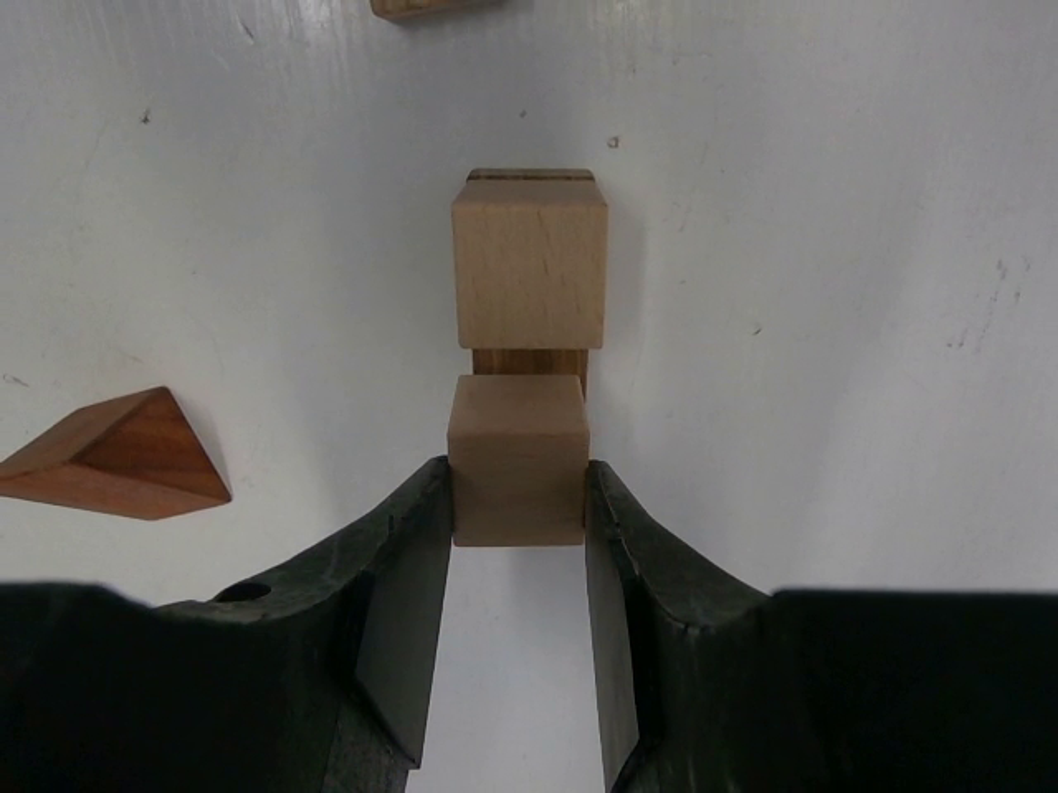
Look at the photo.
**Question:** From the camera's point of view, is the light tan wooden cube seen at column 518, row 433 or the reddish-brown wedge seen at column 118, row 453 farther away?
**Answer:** The reddish-brown wedge, I'd say.

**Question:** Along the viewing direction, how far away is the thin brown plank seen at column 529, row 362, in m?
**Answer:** The thin brown plank seen at column 529, row 362 sits about 0.148 m away.

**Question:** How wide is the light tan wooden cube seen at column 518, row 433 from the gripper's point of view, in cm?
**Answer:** 2.9 cm wide.

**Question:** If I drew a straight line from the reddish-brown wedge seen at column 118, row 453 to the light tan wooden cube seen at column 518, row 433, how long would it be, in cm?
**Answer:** Estimated: 10.5 cm.

